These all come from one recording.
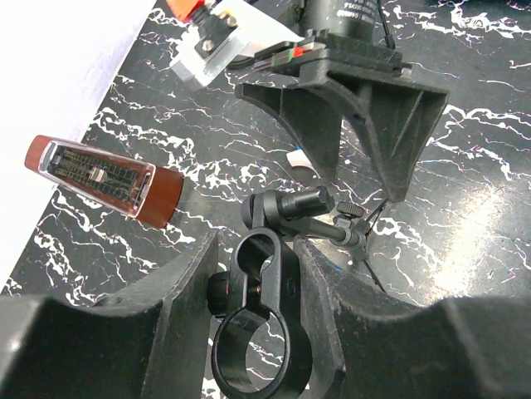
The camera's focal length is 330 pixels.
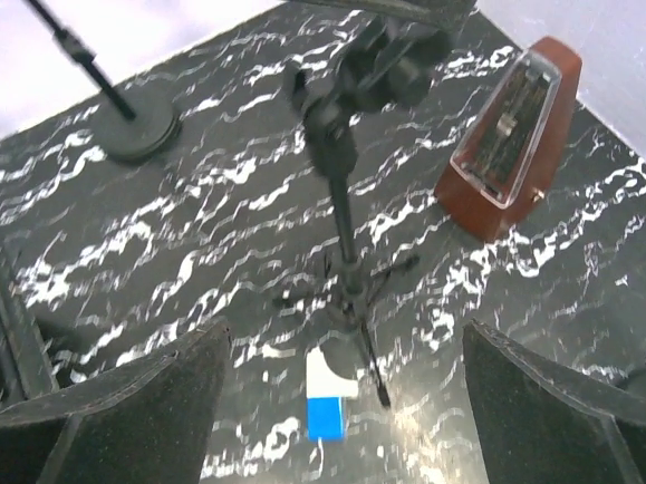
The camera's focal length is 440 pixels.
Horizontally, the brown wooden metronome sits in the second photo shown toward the right.
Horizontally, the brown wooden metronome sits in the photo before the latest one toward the left.
